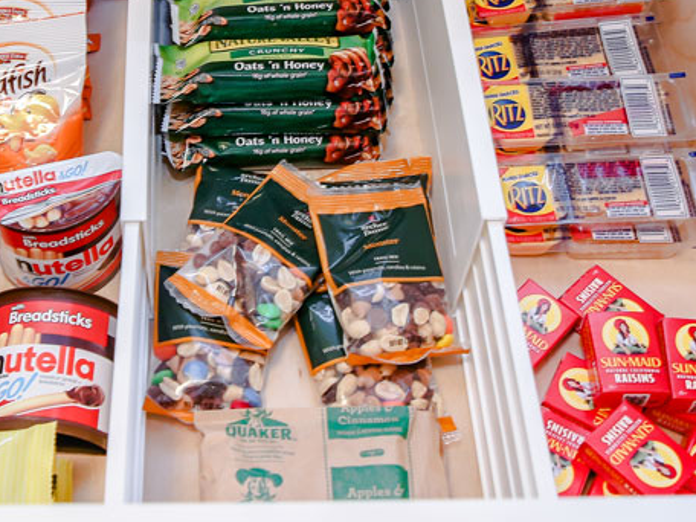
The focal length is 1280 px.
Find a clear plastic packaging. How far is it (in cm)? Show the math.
Position in the image: (589, 113)
Endpoints: (486, 115), (690, 110)
Apparent size = √((690 − 486)² + (115 − 110)²) = 204 px
Real size ≈ 12.0 cm
Depth = focal length × real size ÷ apparent size = 1280 × 12.0 ÷ 204 = 75.3 cm
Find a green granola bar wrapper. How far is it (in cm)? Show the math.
Position in the image: (267, 69)
Endpoints: (154, 77), (380, 64)
Apparent size = √((380 − 154)² + (77 − 64)²) = 226 px
Real size ≈ 13.5 cm
Depth = focal length × real size ÷ apparent size = 1280 × 13.5 ÷ 226 = 76.5 cm
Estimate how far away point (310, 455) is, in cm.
67.4
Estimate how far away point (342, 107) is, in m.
0.76
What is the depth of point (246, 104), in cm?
77.0
